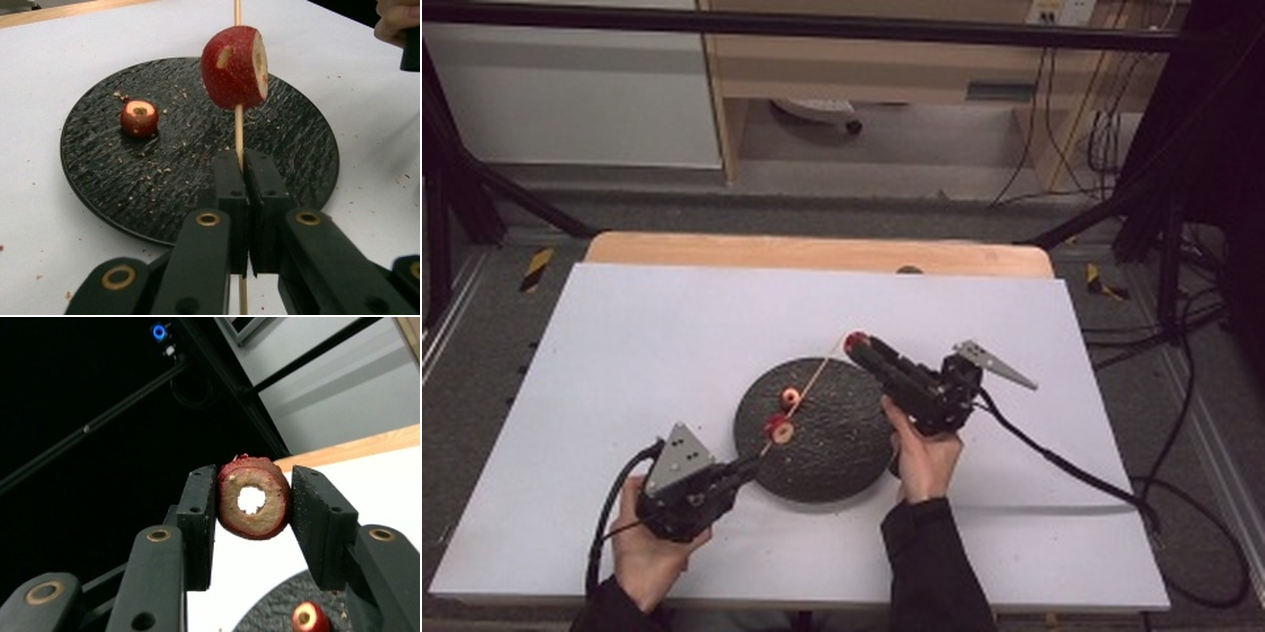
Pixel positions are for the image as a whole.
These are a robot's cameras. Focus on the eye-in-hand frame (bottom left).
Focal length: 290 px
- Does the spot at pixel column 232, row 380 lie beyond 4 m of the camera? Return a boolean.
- False
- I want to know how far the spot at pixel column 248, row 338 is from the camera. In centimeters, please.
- 165.7 cm.
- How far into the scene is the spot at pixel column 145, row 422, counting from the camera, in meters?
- 1.495 m.
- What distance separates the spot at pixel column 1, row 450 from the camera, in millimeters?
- 1197 mm.
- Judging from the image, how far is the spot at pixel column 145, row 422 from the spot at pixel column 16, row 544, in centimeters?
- 76.7 cm.
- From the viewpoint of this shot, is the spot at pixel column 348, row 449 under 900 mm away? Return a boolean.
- True
